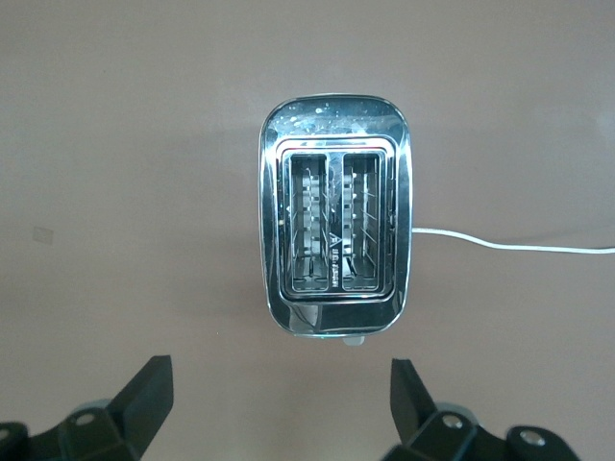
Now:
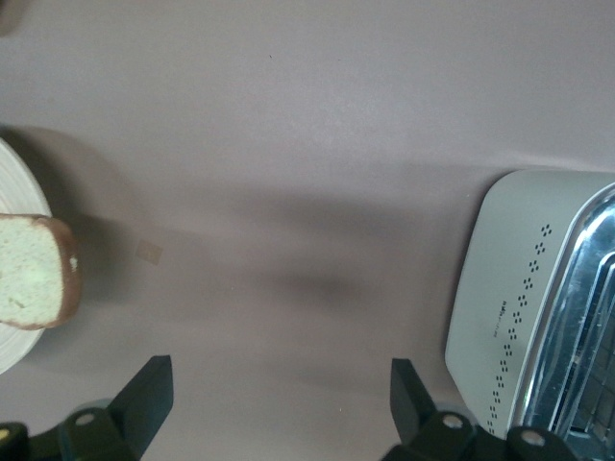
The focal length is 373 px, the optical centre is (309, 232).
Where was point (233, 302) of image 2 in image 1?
[116, 262]
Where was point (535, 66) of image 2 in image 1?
[291, 48]
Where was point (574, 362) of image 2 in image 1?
[279, 224]
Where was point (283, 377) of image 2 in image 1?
[168, 316]
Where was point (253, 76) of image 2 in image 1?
[94, 88]
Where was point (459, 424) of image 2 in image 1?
on the gripper
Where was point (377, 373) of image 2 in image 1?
[237, 297]
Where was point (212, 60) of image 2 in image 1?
[61, 80]
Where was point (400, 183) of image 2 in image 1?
[218, 148]
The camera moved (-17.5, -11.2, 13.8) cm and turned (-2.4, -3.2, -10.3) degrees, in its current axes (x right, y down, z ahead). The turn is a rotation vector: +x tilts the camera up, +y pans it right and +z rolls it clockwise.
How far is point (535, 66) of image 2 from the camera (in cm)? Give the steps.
In image 1: (291, 48)
Lens distortion: small
Without the rotation = (291, 48) rotated by (2.4, 3.2, 10.3) degrees = (347, 30)
Shift in x = 347 - 535 = -188 px
Pixels from centre = 347 - 309 = 38 px
Depth = (focal length * move right - pixels from centre * move ahead) / shift = (373 * (-17.5) - 38 * 13.8) / (-188) = (-6527.5 - 524.4) / (-188) = -7051.9 / (-188) = 37.5 cm
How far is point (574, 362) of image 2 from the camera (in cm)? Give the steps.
In image 1: (279, 224)
Lens distortion: small
Without the rotation = (279, 224) rotated by (2.4, 3.2, 10.3) degrees = (303, 205)
Shift in x = 303 - 574 = -271 px
Pixels from centre = 303 - 309 = -6 px
Depth = (focal length * move right - pixels from centre * move ahead) / shift = (373 * (-17.5) - (-6) * 13.8) / (-271) = (-6527.5 - (-82.8)) / (-271) = -6444.7 / (-271) = 23.8 cm
